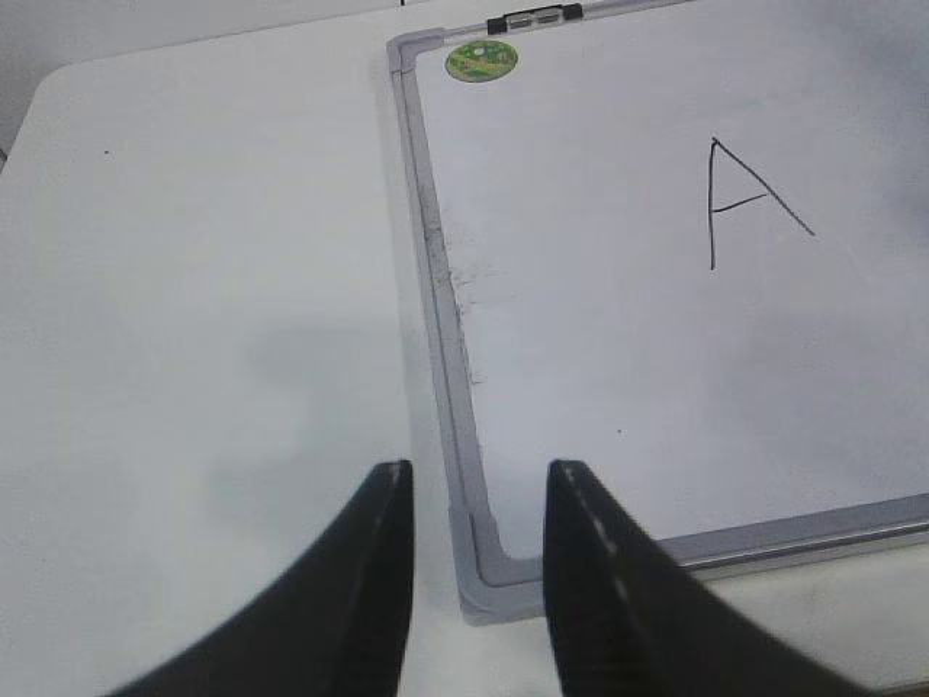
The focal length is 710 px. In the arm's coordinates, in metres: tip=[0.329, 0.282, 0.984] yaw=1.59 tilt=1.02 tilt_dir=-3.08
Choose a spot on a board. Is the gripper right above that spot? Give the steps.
Board: at (610, 349)
Going straight down, the gripper lands: below the image
Offset right in the image ~ 0.059 m
Offset up in the image ~ 0.166 m
Image right, in the arm's axes = (cos(yaw), sin(yaw)) = (cos(1.59), sin(1.59)) = (-0.019, 1.000)
Image up, in the arm's axes = (-sin(yaw), cos(yaw)) = (-1.000, -0.019)
Move = offset right * image right + offset up * image up = 0.059 * (-0.019, 1.000) + 0.166 * (-1.000, -0.019) = (-0.167, 0.056) m
New position = tip + move = (0.329, 0.282) + (-0.167, 0.056) = (0.162, 0.338) m
Distance to move = sqrt((-0.167)**2 + 0.056**2) = 0.176 m
Lined up (within 0.02 m)? 0.176 >= 0.02, so no
